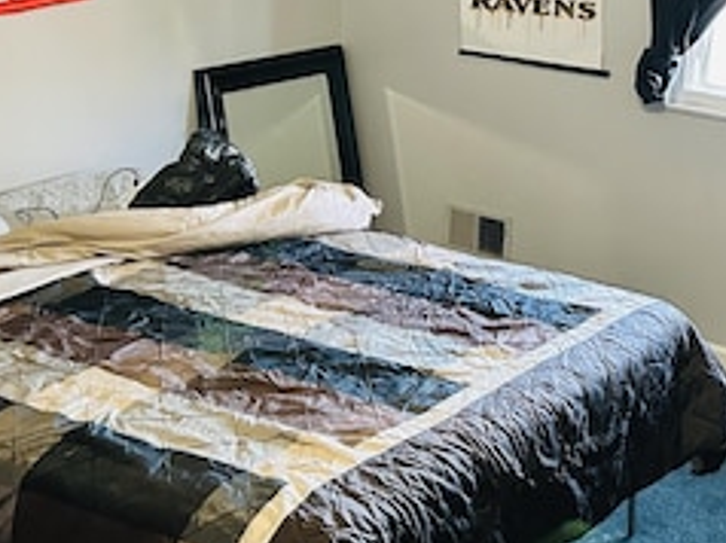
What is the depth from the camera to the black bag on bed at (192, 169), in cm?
358.8
